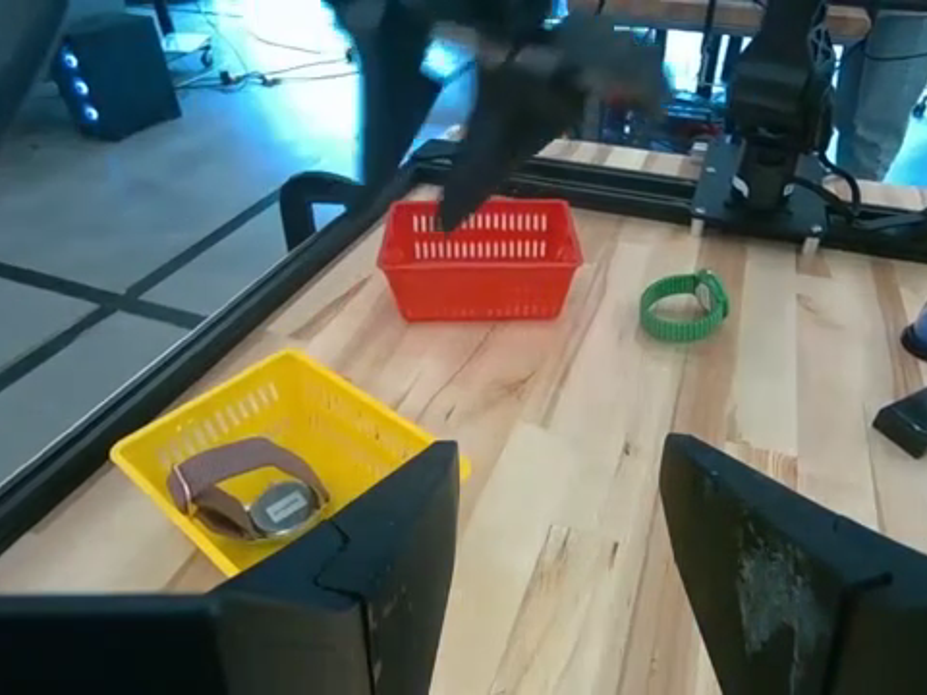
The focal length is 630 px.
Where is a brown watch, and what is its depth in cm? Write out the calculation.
Position in the image: (280, 512)
Endpoints: (181, 510), (316, 474)
Span in the image = √((316 - 181)² + (510 - 474)²) = 140 px
Actual span ≈ 6.6 cm
Distance = focal length × actual span / span in the image = 630 × 6.6 / 140 = 29.7 cm
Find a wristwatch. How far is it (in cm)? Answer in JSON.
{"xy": [702, 282], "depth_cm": 50.3}
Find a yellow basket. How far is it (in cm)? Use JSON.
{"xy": [288, 402], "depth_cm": 38.6}
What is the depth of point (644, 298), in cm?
50.2
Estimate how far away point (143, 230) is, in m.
2.447
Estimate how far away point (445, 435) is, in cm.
40.5
